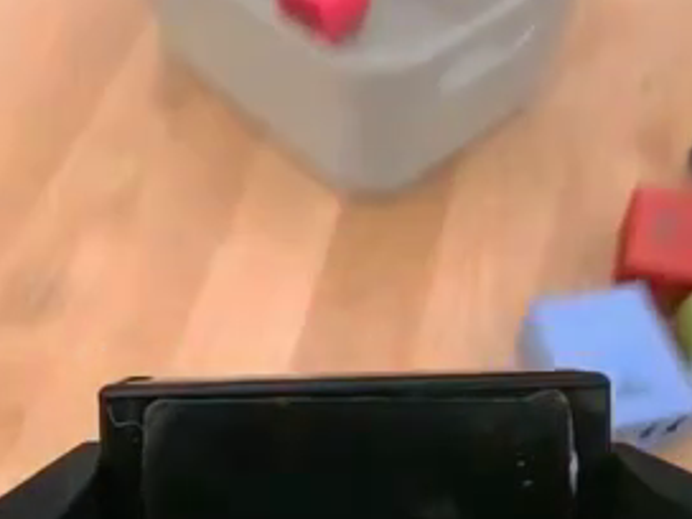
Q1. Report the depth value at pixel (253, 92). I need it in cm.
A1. Approximately 40.6 cm.

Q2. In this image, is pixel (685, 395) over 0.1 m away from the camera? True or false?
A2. True.

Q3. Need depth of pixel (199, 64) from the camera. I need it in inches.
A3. Approximately 17.2 in.

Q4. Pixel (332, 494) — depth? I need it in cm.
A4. Approximately 9.3 cm.

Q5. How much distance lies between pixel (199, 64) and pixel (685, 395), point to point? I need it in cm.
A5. Approximately 28.3 cm.

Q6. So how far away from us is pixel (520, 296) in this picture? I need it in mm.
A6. Approximately 362 mm.

